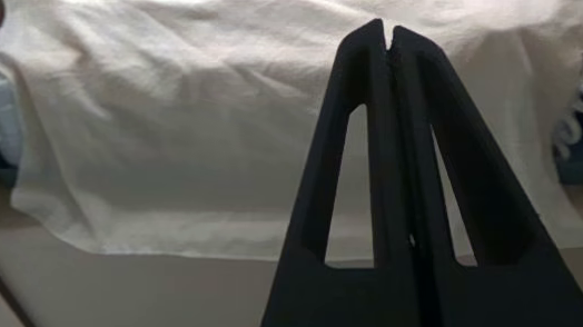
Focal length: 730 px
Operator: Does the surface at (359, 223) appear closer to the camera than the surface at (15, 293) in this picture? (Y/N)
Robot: Y
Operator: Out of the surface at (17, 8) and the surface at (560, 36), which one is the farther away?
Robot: the surface at (17, 8)
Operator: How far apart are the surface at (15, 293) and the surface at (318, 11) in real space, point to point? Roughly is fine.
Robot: 23 inches
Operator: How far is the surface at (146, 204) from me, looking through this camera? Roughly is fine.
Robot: 37 inches
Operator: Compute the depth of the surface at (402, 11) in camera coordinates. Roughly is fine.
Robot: 33 inches
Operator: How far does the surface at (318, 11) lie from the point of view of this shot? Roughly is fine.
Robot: 34 inches
